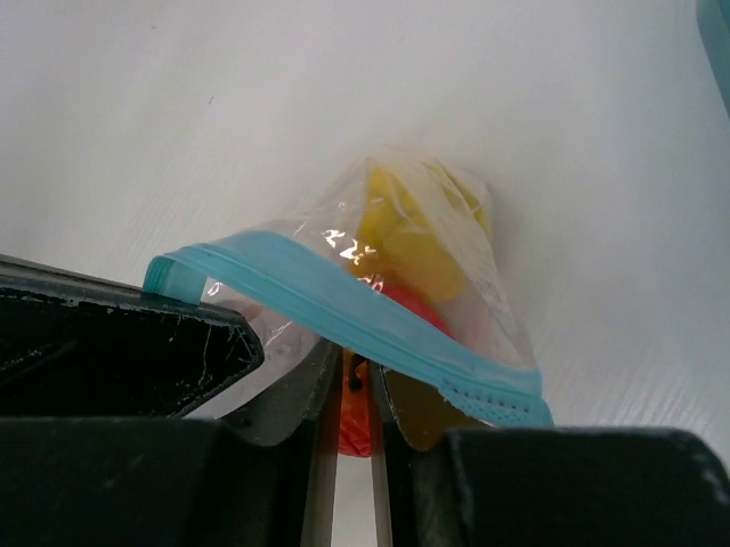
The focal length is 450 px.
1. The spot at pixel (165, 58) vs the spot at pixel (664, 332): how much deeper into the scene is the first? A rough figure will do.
approx. 12 cm
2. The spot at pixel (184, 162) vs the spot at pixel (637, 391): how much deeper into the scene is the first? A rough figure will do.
approx. 10 cm
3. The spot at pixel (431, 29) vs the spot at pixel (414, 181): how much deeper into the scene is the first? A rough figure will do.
approx. 6 cm
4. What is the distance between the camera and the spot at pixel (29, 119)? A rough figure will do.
approx. 35 cm
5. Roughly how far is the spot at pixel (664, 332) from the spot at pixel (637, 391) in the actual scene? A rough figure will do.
approx. 3 cm
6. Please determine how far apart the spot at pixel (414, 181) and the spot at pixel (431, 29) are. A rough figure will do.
approx. 11 cm
